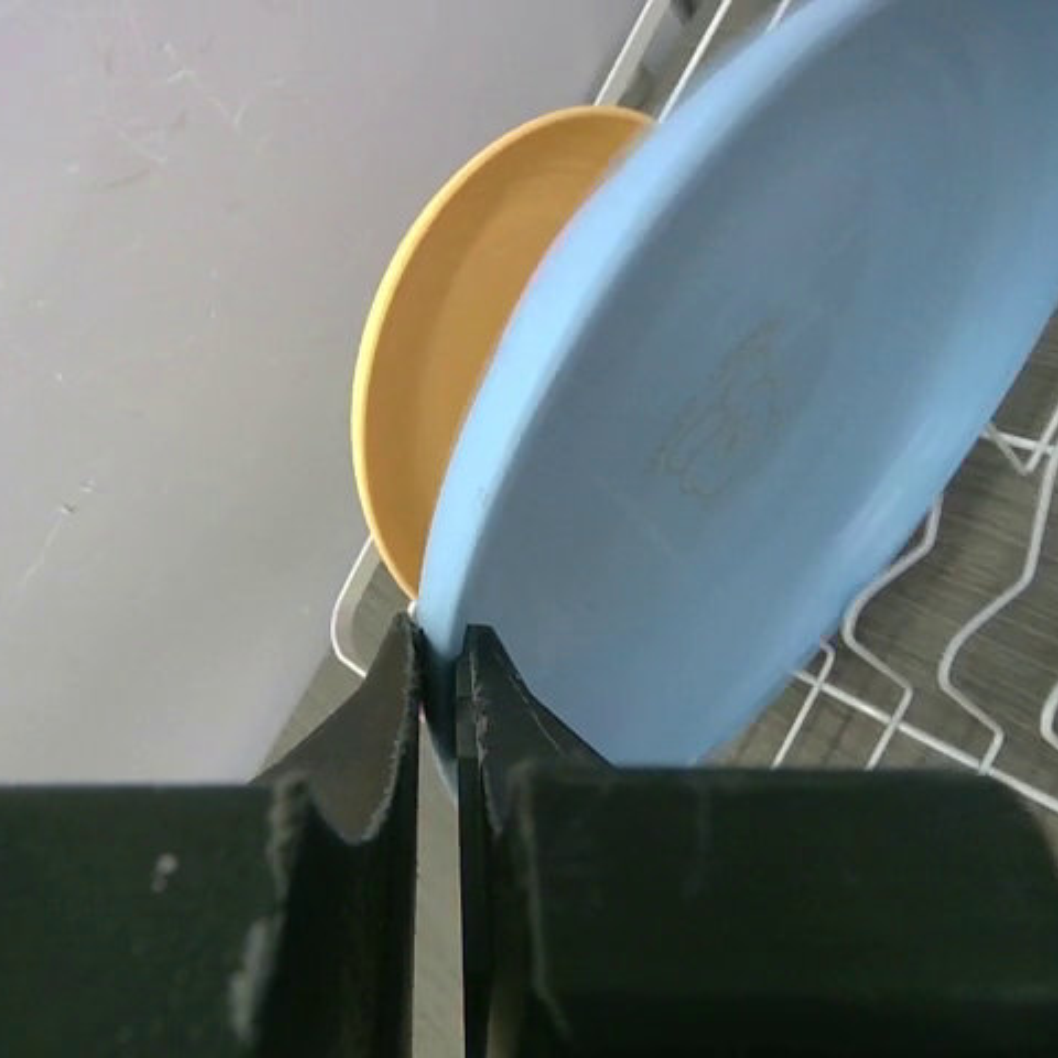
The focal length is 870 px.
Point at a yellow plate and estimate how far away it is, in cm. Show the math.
Position in the image: (463, 263)
Edges: (363, 508), (560, 111)
Span in the image = √((560 − 363)² + (508 − 111)²) = 443 px
Real span ≈ 15.1 cm
Distance = focal length × real span / span in the image = 870 × 15.1 / 443 = 29.7 cm
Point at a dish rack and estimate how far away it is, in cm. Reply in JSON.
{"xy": [1008, 651], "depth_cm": 30.5}
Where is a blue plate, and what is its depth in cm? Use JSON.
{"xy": [768, 340], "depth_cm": 16.1}
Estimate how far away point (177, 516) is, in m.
0.457
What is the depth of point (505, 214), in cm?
30.3
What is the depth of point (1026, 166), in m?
0.163
